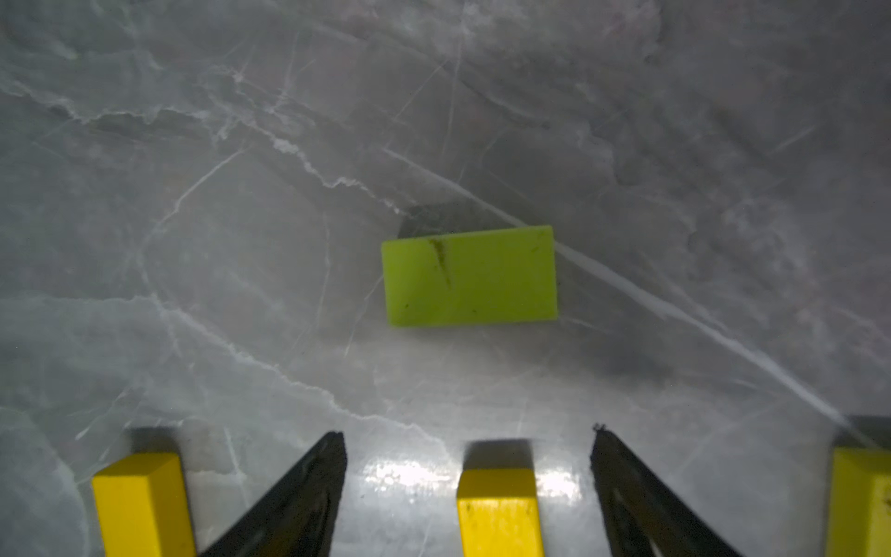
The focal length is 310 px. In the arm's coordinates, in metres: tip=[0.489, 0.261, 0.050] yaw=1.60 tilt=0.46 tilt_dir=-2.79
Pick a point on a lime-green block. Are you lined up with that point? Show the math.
Lime-green block: pixel (471, 277)
Where the gripper would land: (468, 404)
Offset right in the picture ≈ 0.002 m
Offset up in the picture ≈ 0.049 m
Picture right, in the arm's axes = (cos(yaw), sin(yaw)) = (cos(1.60), sin(1.60)) = (-0.029, 1.000)
Picture up, in the arm's axes = (-sin(yaw), cos(yaw)) = (-1.000, -0.029)
Move = offset right * picture right + offset up * picture up = 0.002 * (-0.029, 1.000) + 0.049 * (-1.000, -0.029) = (-0.049, 0.001) m
Goal = tip + move = (0.489, 0.261) + (-0.049, 0.001) = (0.440, 0.262) m
Distance to move = sqrt((-0.049)^2 + 0.001^2) = 0.049 m
Lined up (within 0.02 m)? 0.049 >= 0.02, so no
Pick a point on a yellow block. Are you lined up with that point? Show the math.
Yellow block: pixel (137, 488)
Where the gripper would land: (468, 404)
Offset right in the picture ≈ -0.142 m
Offset up in the picture ≈ -0.038 m
Picture right, in the arm's axes = (cos(yaw), sin(yaw)) = (cos(1.60), sin(1.60)) = (-0.029, 1.000)
Picture up, in the arm's axes = (-sin(yaw), cos(yaw)) = (-1.000, -0.029)
Move = offset right * picture right + offset up * picture up = -0.142 * (-0.029, 1.000) + (-0.038) * (-1.000, -0.029) = (0.042, -0.141) m
Goal = tip + move = (0.489, 0.261) + (0.042, -0.141) = (0.531, 0.120) m
Distance to move = sqrt(0.042^2 + (-0.141)^2) = 0.147 m
Lined up (within 0.02 m)? 0.147 >= 0.02, so no
